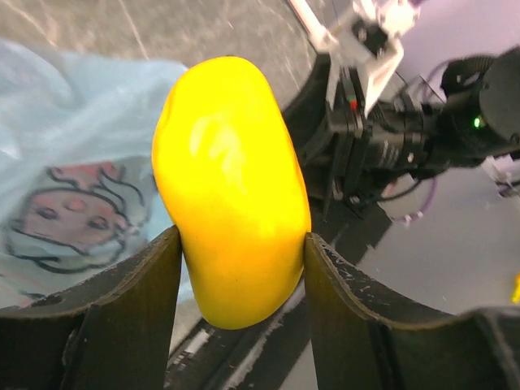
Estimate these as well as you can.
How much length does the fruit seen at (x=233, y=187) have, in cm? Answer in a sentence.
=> The length of the fruit seen at (x=233, y=187) is about 11.0 cm.
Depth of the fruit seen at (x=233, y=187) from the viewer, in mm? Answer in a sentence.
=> The z-distance from the camera to the fruit seen at (x=233, y=187) is 133 mm.
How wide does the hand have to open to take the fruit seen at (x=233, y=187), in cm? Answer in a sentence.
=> The fruit seen at (x=233, y=187) has a width of 5.8 cm.
